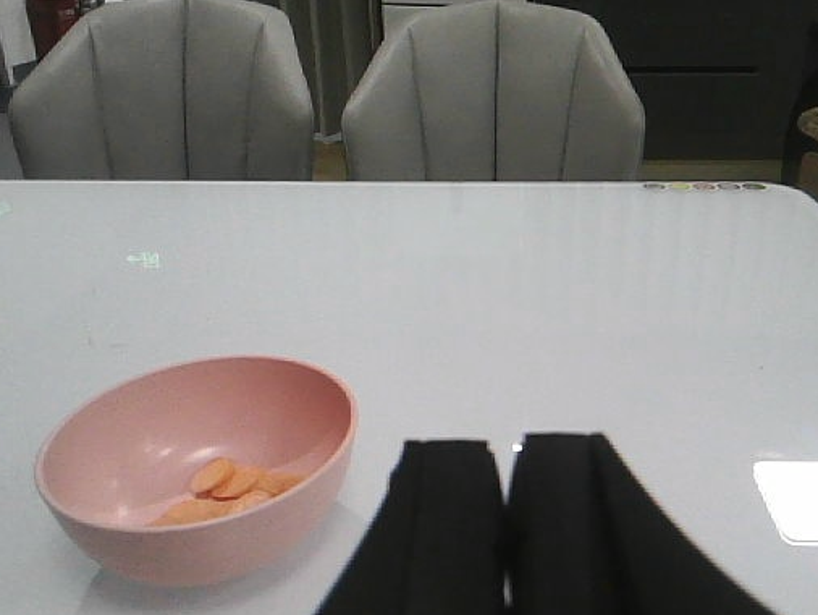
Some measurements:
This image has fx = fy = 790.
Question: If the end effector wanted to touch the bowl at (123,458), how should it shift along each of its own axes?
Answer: You'd move 17.9 cm left, 14.5 cm down and 23.2 cm forward.

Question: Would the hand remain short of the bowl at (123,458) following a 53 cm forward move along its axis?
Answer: Nope

